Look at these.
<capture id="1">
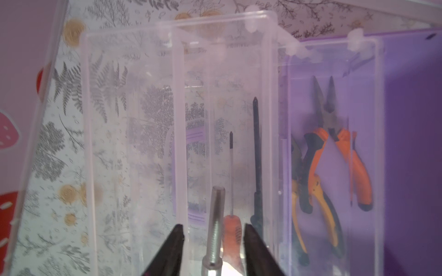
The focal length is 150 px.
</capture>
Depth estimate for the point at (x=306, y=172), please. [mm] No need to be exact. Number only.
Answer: 213
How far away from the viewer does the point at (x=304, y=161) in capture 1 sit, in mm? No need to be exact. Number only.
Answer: 214
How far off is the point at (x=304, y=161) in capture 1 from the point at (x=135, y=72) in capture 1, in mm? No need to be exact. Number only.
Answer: 277
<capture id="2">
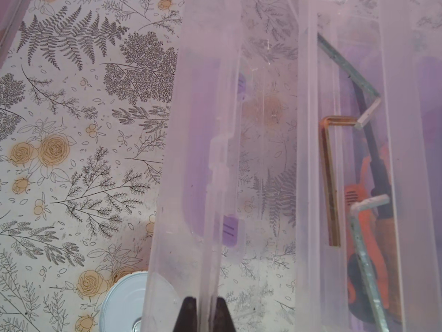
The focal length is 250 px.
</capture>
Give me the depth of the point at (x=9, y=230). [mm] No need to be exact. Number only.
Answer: 277
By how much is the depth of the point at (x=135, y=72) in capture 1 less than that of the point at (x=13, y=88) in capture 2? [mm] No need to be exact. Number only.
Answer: 84
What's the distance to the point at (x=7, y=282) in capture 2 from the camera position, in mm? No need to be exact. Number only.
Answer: 264
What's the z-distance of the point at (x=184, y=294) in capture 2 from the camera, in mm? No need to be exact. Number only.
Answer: 150
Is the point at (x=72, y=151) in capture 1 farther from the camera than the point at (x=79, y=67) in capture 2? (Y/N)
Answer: N
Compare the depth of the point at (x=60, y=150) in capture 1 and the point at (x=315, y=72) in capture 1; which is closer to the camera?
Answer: point at (x=315, y=72) in capture 1
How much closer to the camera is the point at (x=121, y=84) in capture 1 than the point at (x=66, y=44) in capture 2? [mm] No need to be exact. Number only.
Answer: 102
